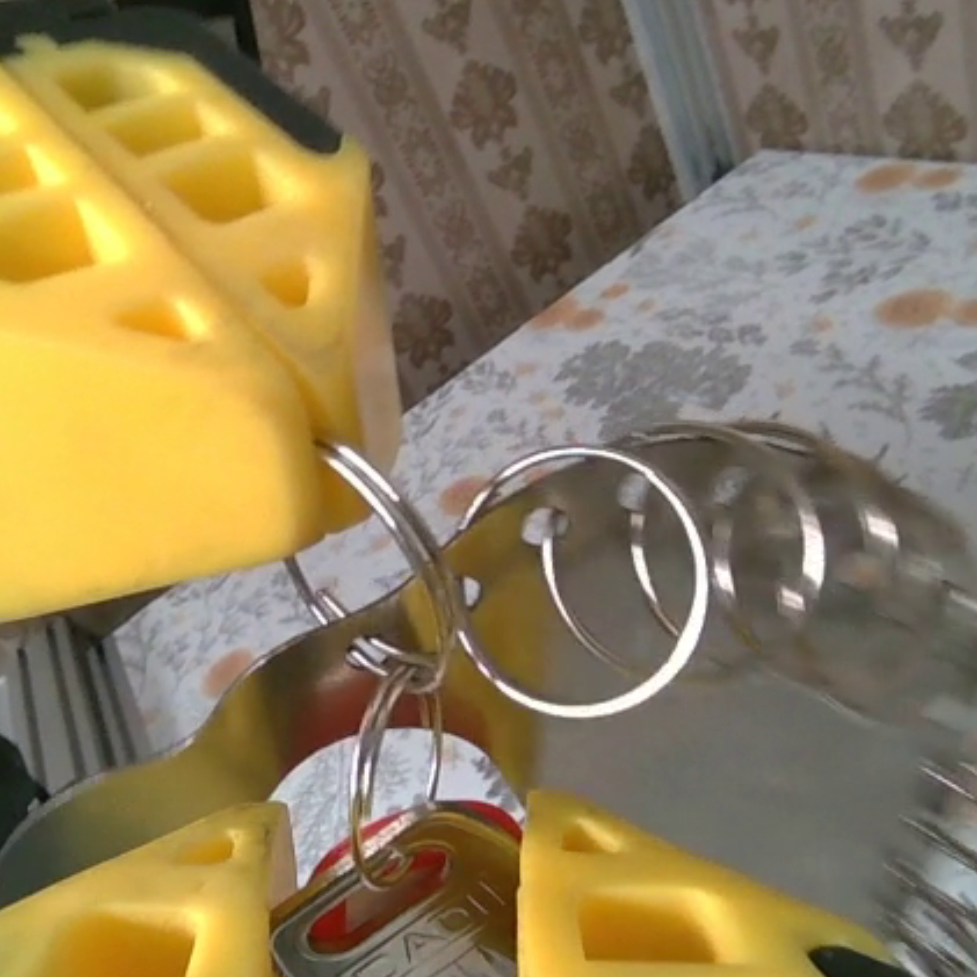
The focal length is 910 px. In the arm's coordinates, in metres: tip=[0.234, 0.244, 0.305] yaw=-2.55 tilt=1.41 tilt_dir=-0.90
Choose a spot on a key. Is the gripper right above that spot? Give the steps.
Key: pixel (442, 924)
Going straight down, the gripper lands at: (414, 880)
Error right in the picture: about 0.000 m
Error up in the picture: about -0.001 m
Picture right, in the arm's axes = (cos(yaw), sin(yaw)) = (cos(-2.55), sin(-2.55)) = (-0.830, -0.558)
Picture up, in the arm's axes = (-sin(yaw), cos(yaw)) = (0.558, -0.830)
Move = error right * picture right + error up * picture up = 0.000 * (-0.830, -0.558) + (-0.001) * (0.558, -0.830) = (-0.001, 0.001) m
New position = tip + move = (0.234, 0.244) + (-0.001, 0.001) = (0.233, 0.245) m
Distance to move = sqrt((-0.001)^2 + 0.001^2) = 0.001 m
Lined up (within 0.02 m)? 0.001 < 0.02, so yes
